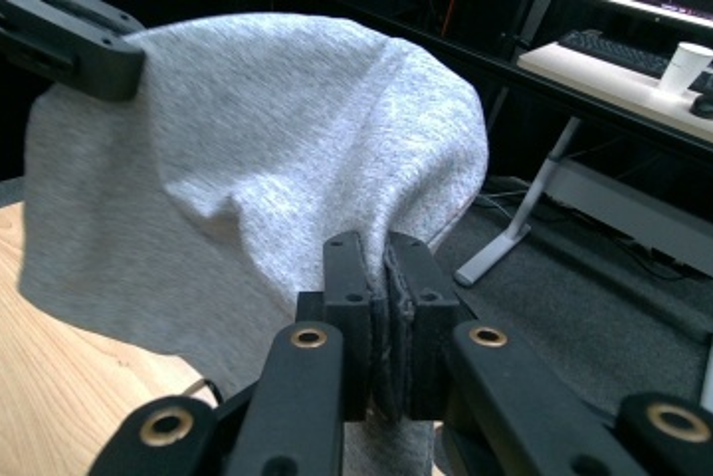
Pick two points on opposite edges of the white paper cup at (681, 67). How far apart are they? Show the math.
Actual size ≈ 6.6 cm
Endpoints: (671, 62), (699, 77)
Apparent size = √((699 - 671)² + (77 - 62)²) = 32 px
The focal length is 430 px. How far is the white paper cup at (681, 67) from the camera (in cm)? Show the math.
Depth = focal length · actual size / apparent size = 430 · 6.6 / 32 = 88.7 cm
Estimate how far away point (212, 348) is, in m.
0.197
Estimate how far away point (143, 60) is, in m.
0.154
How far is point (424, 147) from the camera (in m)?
0.128
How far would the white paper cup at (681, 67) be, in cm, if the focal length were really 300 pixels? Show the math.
Depth = focal length · actual size / apparent size = 300 · 6.6 / 32 = 61.9 cm
